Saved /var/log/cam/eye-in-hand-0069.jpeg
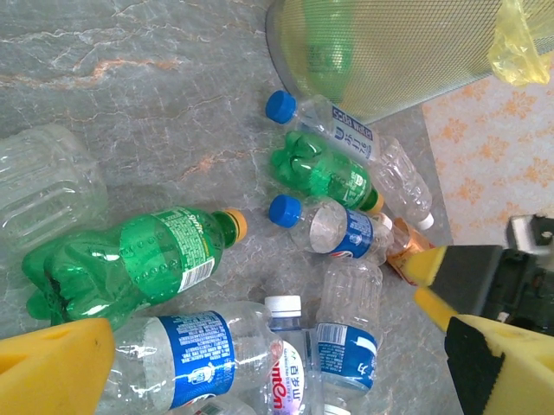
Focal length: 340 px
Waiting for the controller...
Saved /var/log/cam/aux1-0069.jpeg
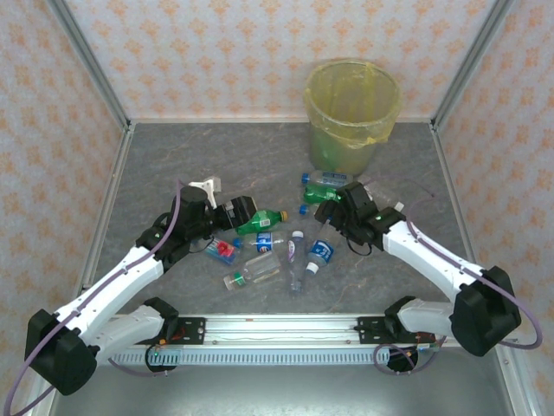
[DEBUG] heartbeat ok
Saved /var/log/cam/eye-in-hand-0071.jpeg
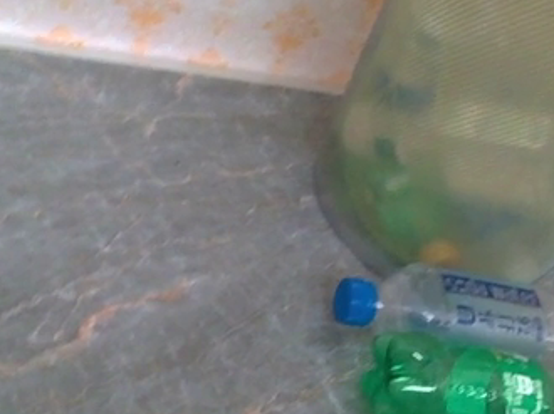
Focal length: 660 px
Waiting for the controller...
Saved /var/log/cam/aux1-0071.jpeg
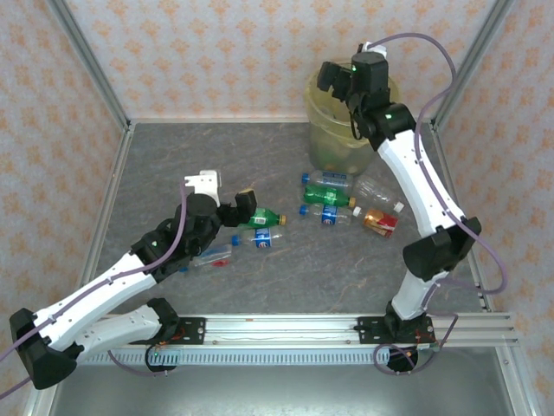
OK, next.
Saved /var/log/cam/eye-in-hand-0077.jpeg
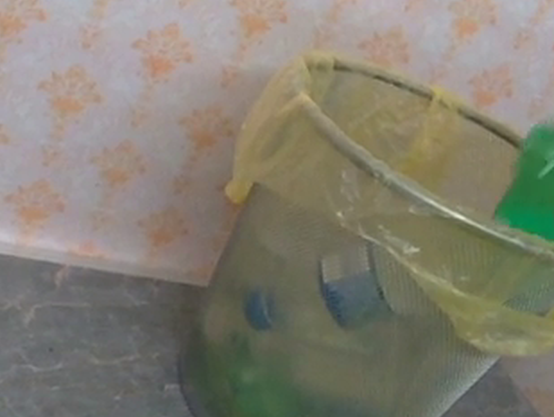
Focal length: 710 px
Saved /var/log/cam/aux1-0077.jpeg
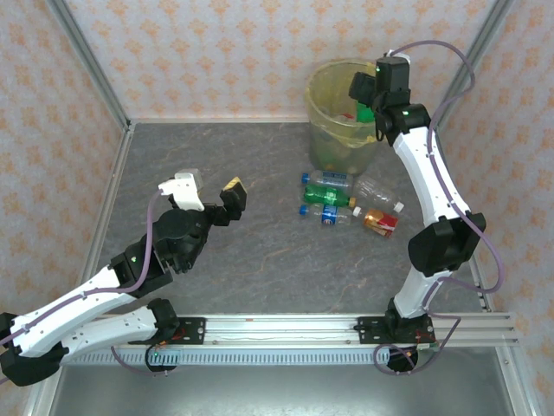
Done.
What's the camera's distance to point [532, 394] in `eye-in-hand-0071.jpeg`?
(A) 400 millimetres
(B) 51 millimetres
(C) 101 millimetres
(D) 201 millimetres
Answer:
(A) 400 millimetres
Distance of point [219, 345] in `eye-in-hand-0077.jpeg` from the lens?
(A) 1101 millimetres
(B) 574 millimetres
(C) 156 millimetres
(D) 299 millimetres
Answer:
(B) 574 millimetres
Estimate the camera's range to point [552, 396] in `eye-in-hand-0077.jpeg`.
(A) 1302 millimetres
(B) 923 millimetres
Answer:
(B) 923 millimetres
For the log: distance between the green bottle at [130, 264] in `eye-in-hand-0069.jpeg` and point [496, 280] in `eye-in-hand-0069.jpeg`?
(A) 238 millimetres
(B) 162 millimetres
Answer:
(A) 238 millimetres
